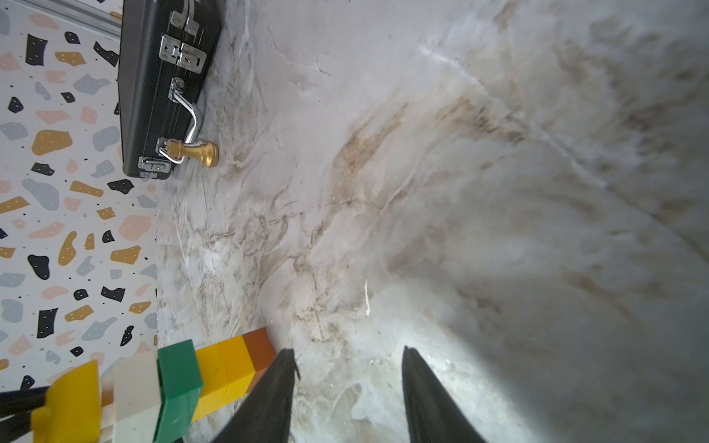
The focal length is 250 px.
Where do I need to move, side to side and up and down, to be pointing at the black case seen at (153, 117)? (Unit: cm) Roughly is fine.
26 left and 5 up
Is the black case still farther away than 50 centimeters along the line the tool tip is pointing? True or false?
False
